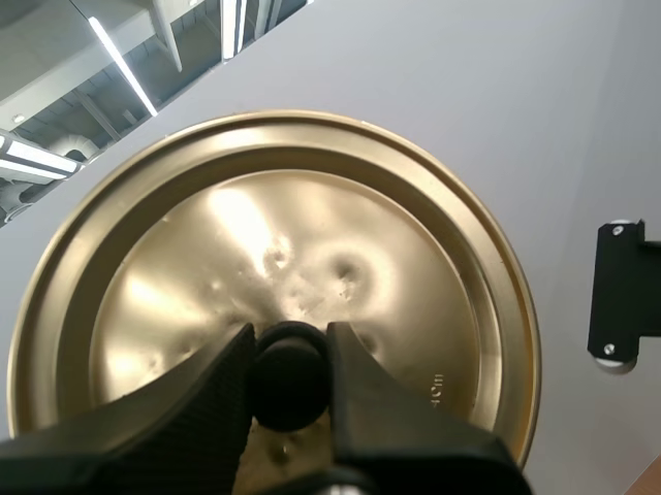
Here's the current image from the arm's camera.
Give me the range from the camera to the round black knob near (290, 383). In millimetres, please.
Roughly 115 mm from the viewpoint.
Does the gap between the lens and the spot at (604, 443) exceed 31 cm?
yes
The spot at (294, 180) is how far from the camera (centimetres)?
15.9 cm or so.
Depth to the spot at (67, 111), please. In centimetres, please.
Close to 266.5 cm.
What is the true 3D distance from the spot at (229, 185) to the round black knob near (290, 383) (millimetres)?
81 mm
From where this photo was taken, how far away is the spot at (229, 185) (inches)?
The depth is 6.2 in.
